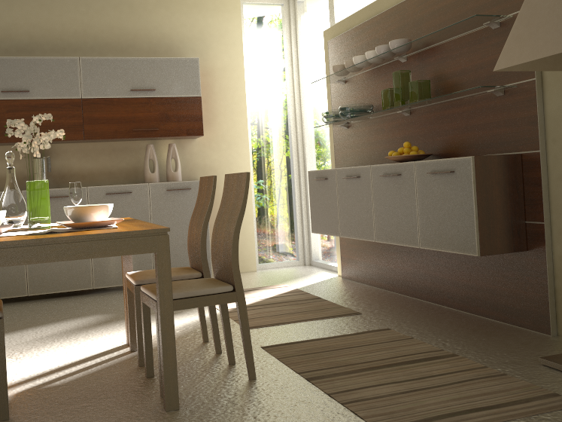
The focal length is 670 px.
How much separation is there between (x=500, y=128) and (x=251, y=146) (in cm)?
366

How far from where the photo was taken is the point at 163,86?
650 cm

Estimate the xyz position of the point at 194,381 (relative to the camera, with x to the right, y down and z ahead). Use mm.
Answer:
(-428, 841, 3336)

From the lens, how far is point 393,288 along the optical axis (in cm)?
547

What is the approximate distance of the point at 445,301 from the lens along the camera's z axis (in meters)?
4.77

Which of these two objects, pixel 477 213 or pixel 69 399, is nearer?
pixel 69 399

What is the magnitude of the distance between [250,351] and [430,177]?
1666 mm

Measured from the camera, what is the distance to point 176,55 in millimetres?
6880

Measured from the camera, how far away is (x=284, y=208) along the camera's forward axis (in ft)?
24.5

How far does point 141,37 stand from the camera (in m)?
6.75

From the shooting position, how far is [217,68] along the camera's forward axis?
7035 mm

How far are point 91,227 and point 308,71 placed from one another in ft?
14.8

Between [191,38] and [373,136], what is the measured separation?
249 cm

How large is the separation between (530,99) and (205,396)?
2407 mm

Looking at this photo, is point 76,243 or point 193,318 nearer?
point 76,243

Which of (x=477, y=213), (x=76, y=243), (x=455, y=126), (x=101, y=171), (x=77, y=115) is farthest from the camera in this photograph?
(x=101, y=171)

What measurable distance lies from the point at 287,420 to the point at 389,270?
9.58ft

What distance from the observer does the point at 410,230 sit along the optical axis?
4474mm

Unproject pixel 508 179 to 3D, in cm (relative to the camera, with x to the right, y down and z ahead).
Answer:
(132, -18, 387)

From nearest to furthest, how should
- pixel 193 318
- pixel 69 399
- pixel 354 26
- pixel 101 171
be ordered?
pixel 69 399 → pixel 193 318 → pixel 354 26 → pixel 101 171

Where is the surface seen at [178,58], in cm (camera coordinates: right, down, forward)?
(-102, -151, 655)

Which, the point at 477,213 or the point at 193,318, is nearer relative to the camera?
the point at 477,213

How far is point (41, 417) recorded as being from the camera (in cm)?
294
